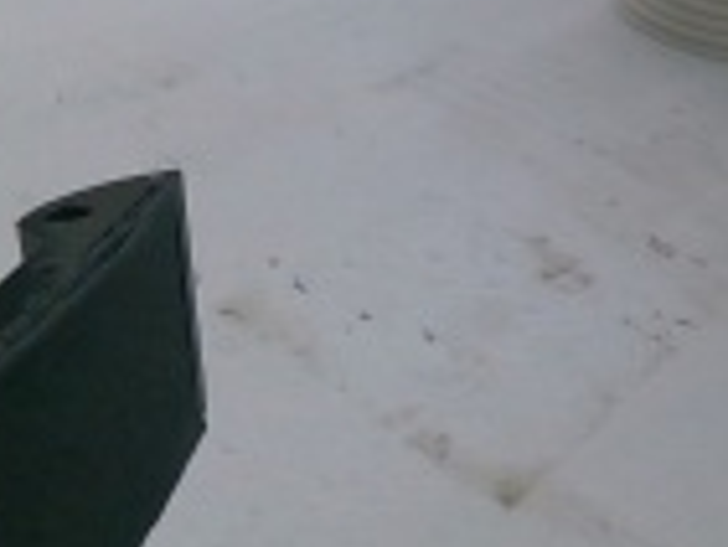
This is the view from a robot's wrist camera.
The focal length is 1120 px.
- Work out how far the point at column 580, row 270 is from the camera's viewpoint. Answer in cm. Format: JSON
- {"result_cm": 26.0}
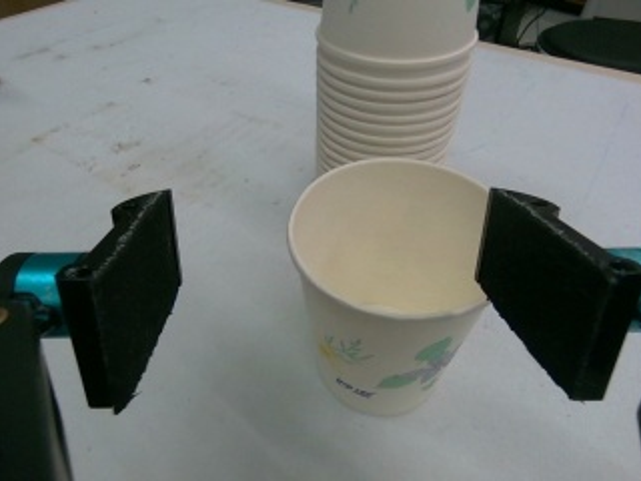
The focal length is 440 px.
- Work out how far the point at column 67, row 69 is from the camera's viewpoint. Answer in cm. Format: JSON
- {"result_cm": 42.0}
